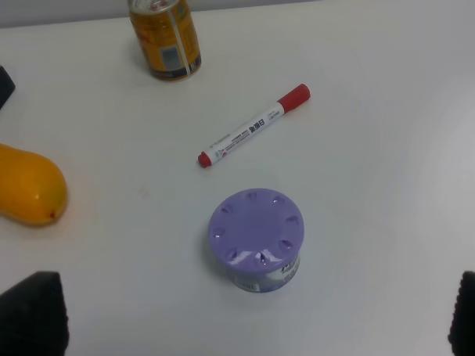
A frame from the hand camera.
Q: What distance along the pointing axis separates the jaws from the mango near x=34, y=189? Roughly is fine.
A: 29 cm along the approach axis.
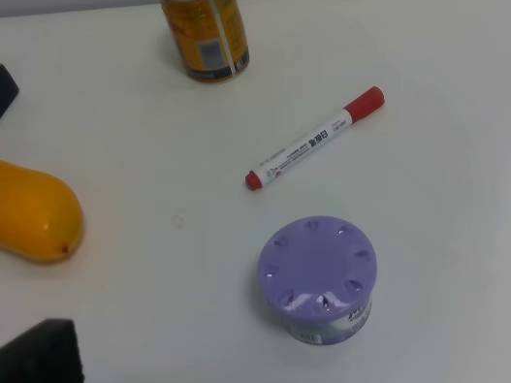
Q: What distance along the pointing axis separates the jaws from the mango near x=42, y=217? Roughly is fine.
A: 29 cm along the approach axis.
